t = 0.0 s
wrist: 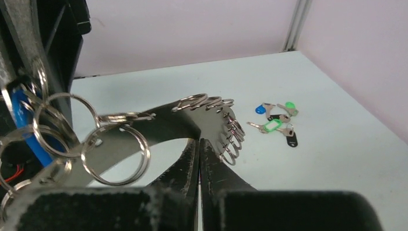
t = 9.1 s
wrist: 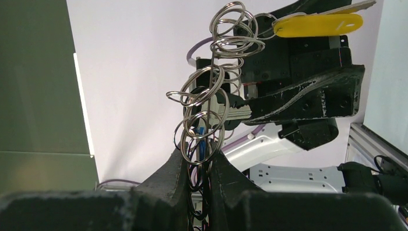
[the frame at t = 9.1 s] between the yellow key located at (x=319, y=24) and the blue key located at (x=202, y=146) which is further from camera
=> yellow key
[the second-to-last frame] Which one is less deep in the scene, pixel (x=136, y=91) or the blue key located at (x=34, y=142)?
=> blue key located at (x=34, y=142)
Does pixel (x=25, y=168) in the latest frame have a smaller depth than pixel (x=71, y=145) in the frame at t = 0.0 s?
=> No
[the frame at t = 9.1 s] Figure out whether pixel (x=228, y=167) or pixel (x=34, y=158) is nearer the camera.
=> pixel (x=228, y=167)
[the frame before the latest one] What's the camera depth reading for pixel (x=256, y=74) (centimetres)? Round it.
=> 71
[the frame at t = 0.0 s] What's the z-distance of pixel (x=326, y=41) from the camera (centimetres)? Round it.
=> 73
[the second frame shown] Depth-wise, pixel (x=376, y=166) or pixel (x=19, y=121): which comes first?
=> pixel (x=376, y=166)
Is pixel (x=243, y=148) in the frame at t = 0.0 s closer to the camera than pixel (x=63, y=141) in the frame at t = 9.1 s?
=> Yes
